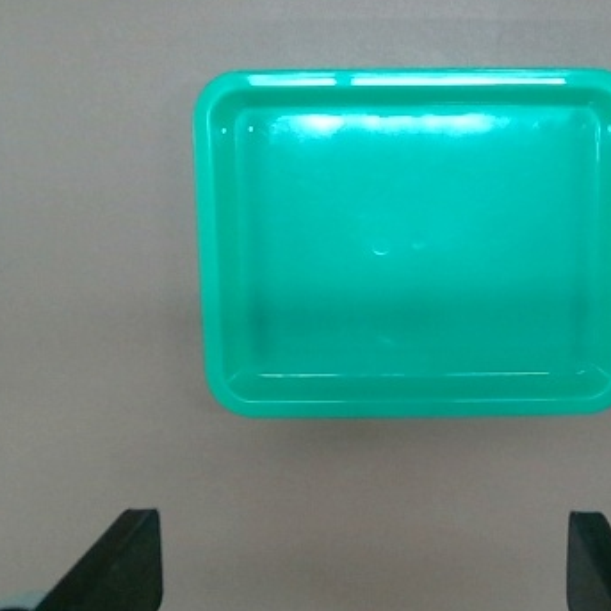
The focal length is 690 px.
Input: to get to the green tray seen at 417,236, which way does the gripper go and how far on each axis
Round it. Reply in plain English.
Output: My fingers reach the green tray seen at 417,236 once I move 2 cm to the right, 5 cm up and 39 cm forward.
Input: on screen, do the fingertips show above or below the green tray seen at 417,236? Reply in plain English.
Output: In the picture, the fingertips are below the green tray seen at 417,236.
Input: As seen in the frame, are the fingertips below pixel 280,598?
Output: No.
